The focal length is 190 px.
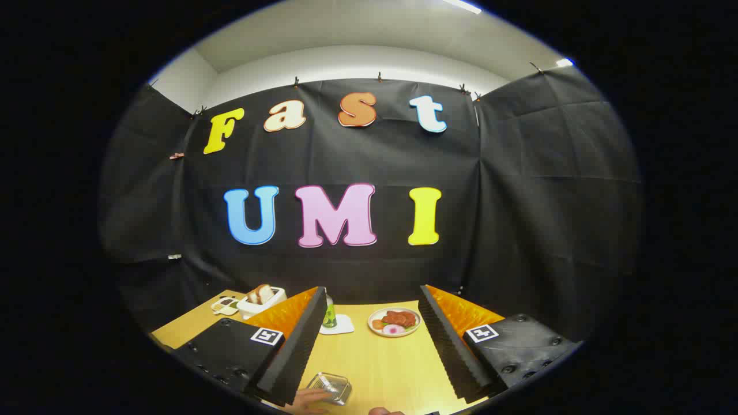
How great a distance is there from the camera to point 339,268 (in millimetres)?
883

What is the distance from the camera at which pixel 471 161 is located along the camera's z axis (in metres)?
0.953

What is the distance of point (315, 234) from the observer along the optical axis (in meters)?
0.863

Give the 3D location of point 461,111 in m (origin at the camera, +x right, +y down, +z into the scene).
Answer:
(0.549, -0.752, 0.932)

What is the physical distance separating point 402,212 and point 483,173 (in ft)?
1.866

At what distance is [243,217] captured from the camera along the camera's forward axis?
814mm

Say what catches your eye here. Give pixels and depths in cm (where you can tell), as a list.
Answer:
- white box (262, 300): 51.9 cm
- white coaster (341, 327): 58.2 cm
- clear container (330, 387)

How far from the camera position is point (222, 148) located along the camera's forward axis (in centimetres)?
76.5

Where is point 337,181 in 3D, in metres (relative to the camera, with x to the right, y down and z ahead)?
(-0.177, -0.183, 0.864)

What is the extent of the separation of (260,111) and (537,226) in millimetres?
1601

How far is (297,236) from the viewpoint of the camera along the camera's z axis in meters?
0.855

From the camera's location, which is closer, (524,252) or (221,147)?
(524,252)

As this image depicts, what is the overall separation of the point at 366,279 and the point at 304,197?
55.6 centimetres

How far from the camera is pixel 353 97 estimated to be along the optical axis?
2.765ft

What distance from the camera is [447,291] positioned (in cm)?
97.8

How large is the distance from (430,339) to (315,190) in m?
0.856

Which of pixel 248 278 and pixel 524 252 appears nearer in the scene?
pixel 524 252
